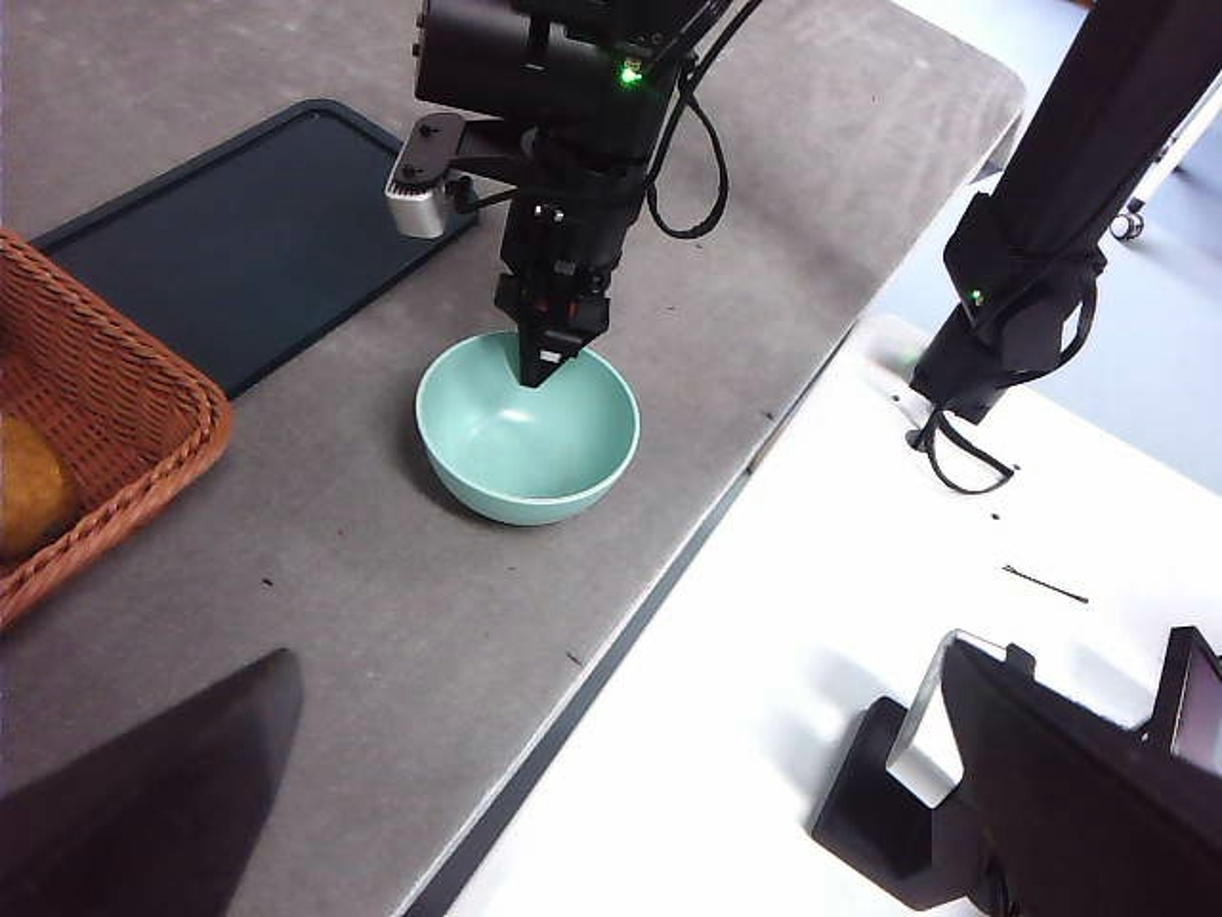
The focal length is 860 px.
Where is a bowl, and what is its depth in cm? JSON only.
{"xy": [526, 423], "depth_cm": 51.6}
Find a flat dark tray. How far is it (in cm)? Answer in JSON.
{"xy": [249, 241], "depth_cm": 55.6}
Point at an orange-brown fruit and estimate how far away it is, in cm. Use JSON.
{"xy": [31, 490], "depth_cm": 38.3}
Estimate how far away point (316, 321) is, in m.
0.532
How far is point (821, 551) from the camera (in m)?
0.516
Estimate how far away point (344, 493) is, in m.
0.472
